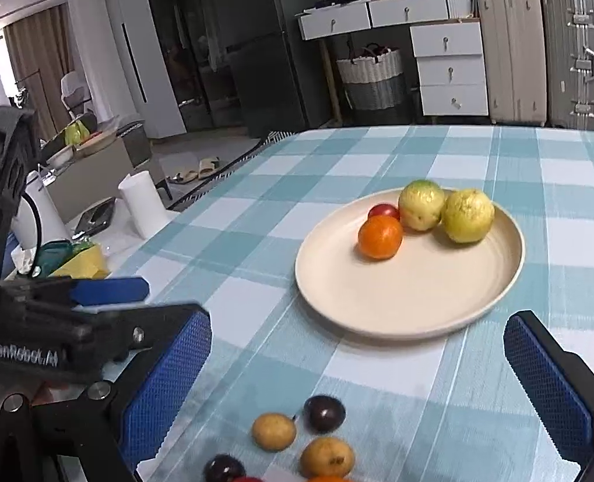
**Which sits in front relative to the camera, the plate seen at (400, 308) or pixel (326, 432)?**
Pixel (326, 432).

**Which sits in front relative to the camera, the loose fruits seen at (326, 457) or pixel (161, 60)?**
The loose fruits seen at (326, 457).

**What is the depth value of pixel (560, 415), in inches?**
2.5 inches.

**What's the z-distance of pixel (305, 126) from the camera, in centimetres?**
207.8 centimetres.

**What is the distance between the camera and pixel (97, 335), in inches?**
4.8 inches.

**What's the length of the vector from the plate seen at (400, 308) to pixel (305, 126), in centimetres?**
195.8 centimetres.

